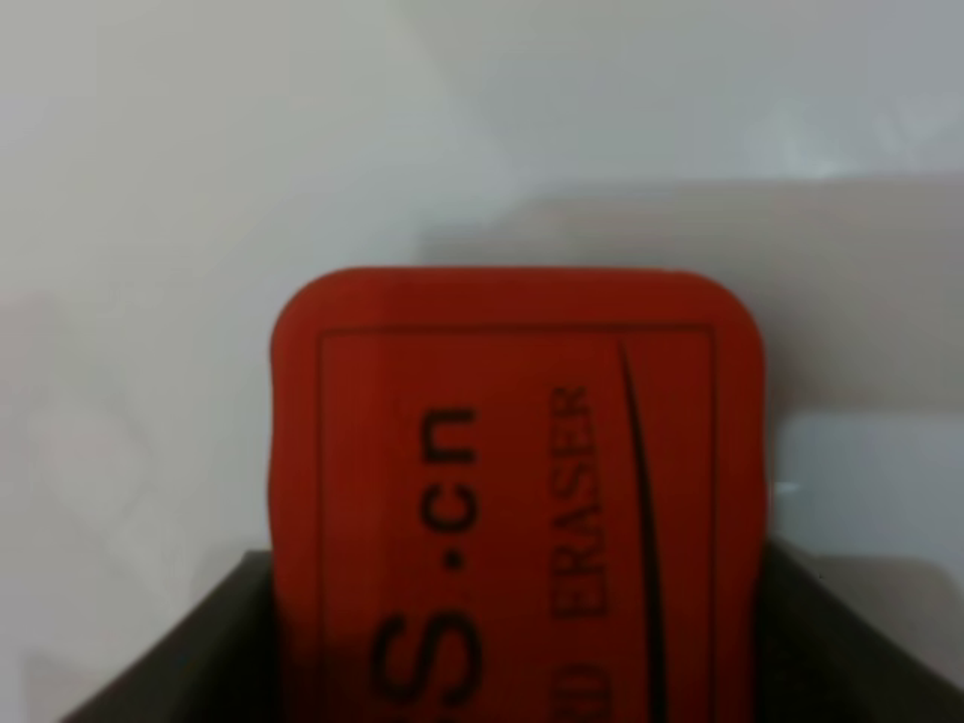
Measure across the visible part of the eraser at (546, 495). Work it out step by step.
True size ≈ 6.1 cm
Edge pixels: (268, 495), (764, 495)
Apparent size = 764 - 268 = 496 px
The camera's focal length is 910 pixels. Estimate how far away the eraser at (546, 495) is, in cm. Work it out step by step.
Distance = focal length * true size / apparent size = 910 * 6.1 / 496 = 11.2 cm
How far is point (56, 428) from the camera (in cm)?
15.4
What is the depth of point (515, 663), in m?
0.112
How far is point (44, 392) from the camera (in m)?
0.153
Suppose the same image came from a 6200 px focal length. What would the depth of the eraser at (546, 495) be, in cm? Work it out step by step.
Distance = focal length * true size / apparent size = 6200 * 6.1 / 496 = 76.2 cm
